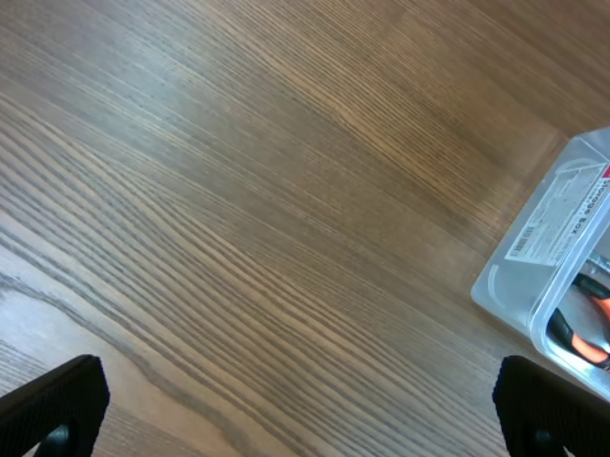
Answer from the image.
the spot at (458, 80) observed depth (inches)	12.6
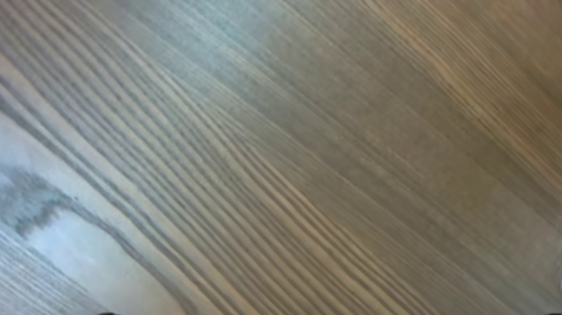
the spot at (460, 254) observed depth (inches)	12.0
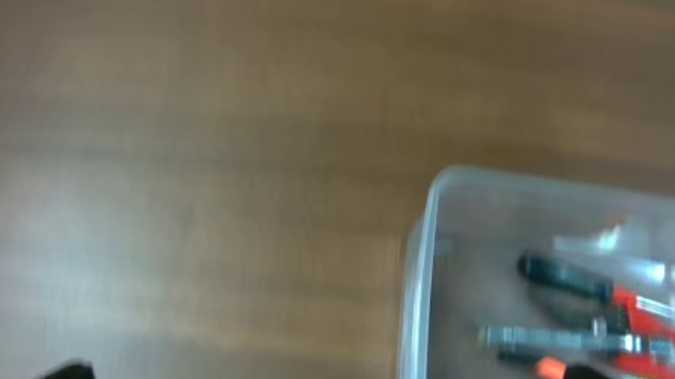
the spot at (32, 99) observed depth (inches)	15.5
